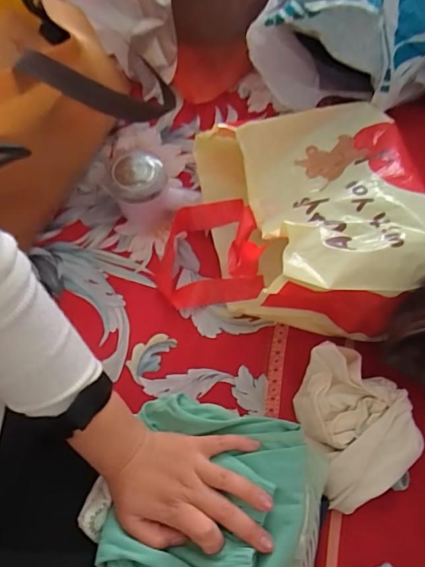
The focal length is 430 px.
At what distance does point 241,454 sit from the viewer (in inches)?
15.84

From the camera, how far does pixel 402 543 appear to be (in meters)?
0.40

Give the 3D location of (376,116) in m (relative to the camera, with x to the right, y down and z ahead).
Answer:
(0.234, -0.221, 0.611)

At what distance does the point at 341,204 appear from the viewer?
0.51 m

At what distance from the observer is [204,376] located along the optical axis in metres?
0.54

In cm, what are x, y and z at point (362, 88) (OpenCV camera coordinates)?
(23.3, -28.0, 67.2)

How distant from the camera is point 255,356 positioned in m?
0.54

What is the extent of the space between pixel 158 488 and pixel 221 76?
640mm

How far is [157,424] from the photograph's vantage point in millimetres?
453

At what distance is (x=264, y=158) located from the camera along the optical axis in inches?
23.00

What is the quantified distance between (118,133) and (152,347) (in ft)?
1.17

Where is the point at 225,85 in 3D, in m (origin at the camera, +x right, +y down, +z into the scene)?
(0.035, -0.304, 0.767)

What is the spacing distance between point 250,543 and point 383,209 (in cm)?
37.4

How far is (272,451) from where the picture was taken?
1.296 feet

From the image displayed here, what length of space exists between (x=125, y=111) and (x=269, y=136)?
0.18 meters

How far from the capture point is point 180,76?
0.78 m

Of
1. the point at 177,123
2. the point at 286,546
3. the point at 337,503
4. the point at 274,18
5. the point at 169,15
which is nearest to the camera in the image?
the point at 286,546

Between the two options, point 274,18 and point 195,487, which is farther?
point 274,18

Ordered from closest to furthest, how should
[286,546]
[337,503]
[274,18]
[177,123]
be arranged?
[286,546]
[337,503]
[274,18]
[177,123]

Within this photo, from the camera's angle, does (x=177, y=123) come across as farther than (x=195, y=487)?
Yes

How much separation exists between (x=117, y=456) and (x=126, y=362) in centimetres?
17.2

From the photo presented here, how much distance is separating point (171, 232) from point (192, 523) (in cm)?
38.9

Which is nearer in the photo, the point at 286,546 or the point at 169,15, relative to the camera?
the point at 286,546
